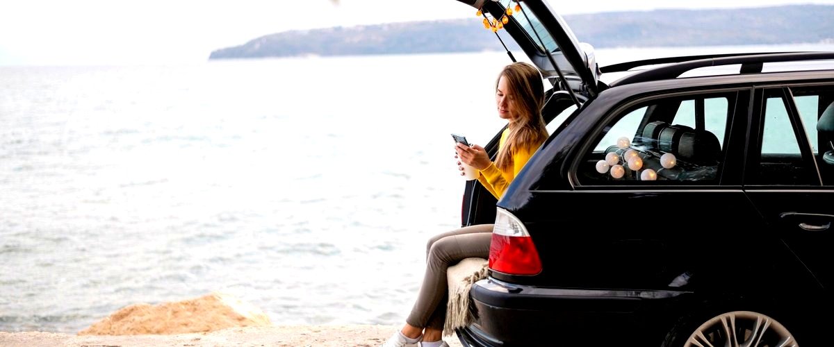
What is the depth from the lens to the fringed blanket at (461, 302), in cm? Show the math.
Opposite edges: (468, 258), (464, 327)
True size across the view ≈ 29.1 cm
Size in pixels = √((468 - 464)² + (327 - 258)²) = 69 px
Focal length ≈ 890 px
Depth = focal length · true size / size in pixels = 890 · 29.1 / 69 = 375.3 cm
